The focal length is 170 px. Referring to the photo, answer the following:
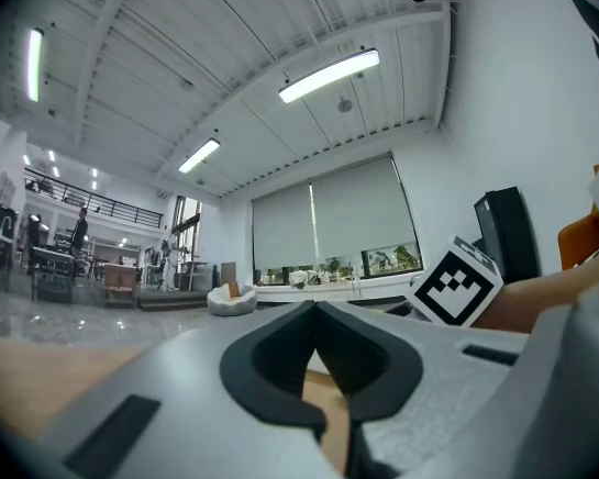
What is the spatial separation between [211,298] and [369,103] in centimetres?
406.3

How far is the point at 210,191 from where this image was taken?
423.5 cm

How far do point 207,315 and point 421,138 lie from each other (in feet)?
15.971

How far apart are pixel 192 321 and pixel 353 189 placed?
11.353ft

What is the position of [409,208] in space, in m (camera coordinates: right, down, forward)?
(1.848, -0.502, 2.412)

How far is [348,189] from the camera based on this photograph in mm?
3018

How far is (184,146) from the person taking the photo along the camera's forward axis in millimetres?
2367

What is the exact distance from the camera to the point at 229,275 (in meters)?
4.072

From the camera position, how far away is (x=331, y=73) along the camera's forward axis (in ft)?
4.013

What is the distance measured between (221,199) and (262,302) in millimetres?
3196

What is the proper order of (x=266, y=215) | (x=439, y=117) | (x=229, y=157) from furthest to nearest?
(x=266, y=215), (x=229, y=157), (x=439, y=117)

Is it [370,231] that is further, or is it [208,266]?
[208,266]

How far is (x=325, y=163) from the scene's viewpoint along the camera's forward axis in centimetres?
307.7

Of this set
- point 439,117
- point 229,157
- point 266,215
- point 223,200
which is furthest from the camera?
point 223,200

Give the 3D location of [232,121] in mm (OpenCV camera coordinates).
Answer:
(-1089, -1815, 2144)

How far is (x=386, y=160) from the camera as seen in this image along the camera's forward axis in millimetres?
2685

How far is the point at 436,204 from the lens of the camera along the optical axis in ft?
6.919

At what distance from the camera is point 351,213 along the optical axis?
2948 millimetres

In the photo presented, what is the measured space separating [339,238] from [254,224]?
7.384 ft

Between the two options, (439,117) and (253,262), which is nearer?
(439,117)

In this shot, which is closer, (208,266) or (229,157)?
(229,157)

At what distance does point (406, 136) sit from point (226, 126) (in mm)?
3138

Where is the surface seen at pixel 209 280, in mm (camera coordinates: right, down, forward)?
(-2468, 1158, 4297)
